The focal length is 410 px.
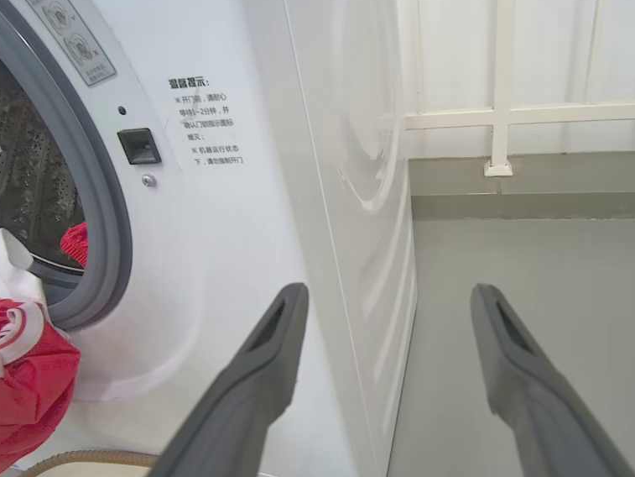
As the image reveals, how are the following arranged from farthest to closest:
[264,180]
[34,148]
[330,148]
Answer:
[34,148] → [330,148] → [264,180]

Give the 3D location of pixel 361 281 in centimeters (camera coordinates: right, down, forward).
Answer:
(4.2, 4.2, 39.3)

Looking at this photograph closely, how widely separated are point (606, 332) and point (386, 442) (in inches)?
17.74

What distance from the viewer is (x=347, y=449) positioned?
360 millimetres

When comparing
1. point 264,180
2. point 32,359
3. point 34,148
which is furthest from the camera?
point 34,148

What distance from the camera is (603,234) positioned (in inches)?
35.26

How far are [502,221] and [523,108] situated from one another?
0.997 ft

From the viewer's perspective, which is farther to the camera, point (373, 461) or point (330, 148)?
point (373, 461)

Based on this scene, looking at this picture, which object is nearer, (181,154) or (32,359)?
(181,154)

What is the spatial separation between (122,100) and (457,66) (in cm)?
104.3

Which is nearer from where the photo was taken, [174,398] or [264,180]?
[264,180]

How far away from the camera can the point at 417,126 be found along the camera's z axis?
3.789ft

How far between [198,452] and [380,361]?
1.444 ft

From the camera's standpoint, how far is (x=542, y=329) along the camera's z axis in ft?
2.248

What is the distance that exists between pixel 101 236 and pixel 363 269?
21.8 centimetres

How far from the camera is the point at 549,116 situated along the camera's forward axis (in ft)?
3.334

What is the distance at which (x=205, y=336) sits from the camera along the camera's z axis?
0.325m

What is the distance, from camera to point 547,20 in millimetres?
987

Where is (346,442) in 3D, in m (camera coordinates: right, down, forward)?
(0.024, 0.180, 0.354)

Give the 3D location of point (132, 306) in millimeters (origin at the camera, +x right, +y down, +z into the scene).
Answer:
(-154, 57, 365)

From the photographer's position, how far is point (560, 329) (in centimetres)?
67.6

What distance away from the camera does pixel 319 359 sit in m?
0.302

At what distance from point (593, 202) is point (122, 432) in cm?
105.3
